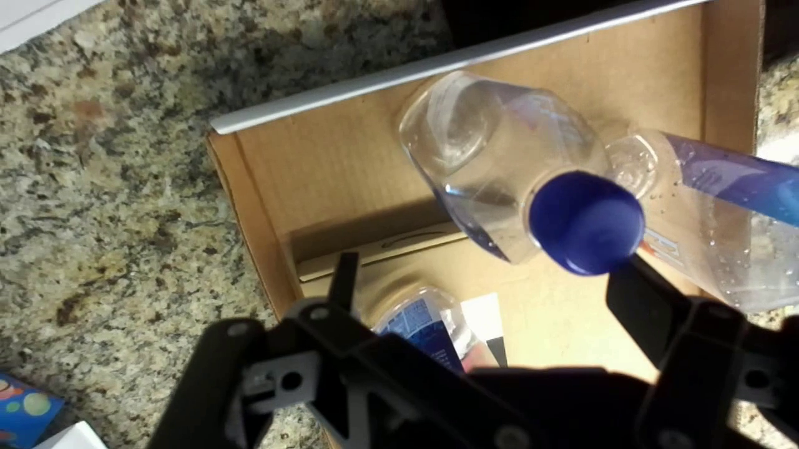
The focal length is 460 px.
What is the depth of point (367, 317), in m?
0.31
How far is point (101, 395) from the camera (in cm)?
33.6
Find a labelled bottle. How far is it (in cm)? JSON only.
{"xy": [424, 331], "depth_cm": 26.1}
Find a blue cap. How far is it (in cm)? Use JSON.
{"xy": [587, 221], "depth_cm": 13.4}
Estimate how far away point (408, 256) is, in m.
0.30
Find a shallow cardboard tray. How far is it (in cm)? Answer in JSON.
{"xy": [350, 143], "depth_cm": 29.4}
